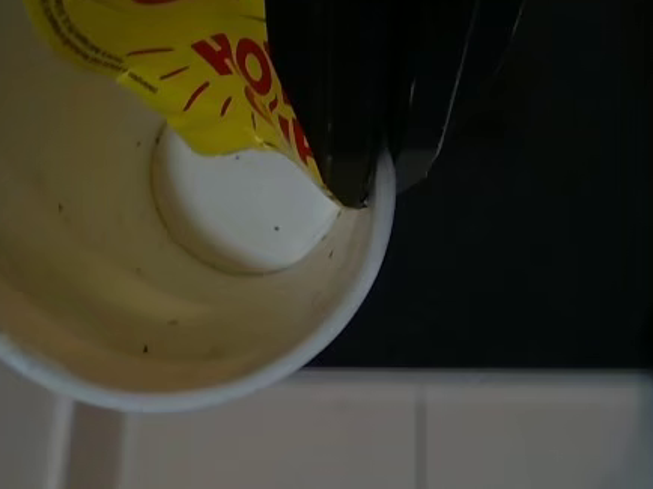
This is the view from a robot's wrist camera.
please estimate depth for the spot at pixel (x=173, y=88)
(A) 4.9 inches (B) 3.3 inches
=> A
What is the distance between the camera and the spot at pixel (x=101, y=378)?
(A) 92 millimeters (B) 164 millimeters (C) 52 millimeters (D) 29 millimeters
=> A
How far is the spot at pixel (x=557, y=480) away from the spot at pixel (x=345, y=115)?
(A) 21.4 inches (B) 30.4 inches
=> A
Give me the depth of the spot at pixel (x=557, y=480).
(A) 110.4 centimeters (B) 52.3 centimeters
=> B
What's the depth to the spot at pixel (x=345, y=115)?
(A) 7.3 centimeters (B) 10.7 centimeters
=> A
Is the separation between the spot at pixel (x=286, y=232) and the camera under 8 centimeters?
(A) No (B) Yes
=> A
